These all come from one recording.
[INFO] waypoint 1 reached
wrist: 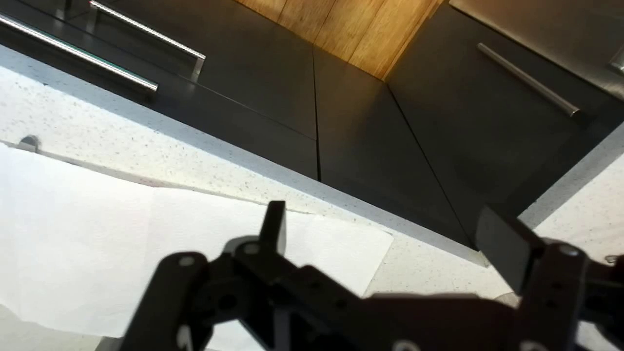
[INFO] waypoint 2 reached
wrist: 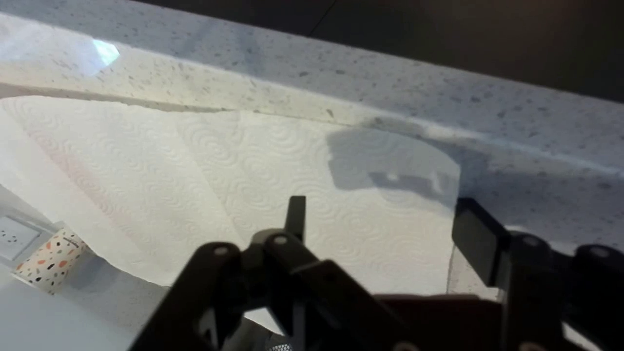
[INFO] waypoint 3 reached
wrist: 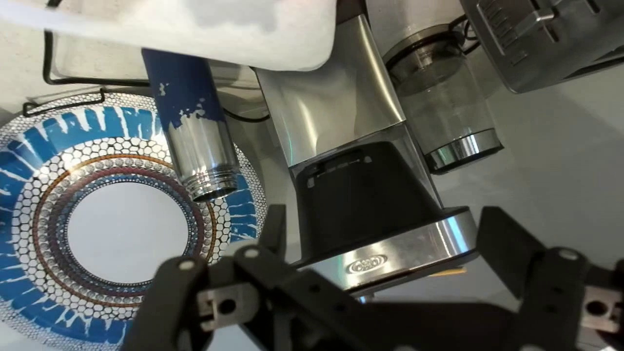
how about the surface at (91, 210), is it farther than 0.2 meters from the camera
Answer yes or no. yes
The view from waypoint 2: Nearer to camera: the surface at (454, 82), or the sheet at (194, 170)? the surface at (454, 82)
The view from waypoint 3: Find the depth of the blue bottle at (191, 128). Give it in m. 0.416 meters
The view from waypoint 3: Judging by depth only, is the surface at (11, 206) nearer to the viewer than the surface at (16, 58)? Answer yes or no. no
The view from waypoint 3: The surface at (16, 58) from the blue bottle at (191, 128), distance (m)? 0.210 meters
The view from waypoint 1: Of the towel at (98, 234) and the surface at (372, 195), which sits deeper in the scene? the surface at (372, 195)
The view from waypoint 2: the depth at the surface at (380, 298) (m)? 0.098 meters
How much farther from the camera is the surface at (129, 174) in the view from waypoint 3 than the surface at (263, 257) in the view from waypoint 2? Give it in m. 0.437 meters
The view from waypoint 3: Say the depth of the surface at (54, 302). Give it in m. 0.536 meters
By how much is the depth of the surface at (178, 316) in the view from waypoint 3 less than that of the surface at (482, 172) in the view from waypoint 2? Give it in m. 0.062 meters
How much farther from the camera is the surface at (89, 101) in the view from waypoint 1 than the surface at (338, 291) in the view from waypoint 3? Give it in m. 0.280 meters
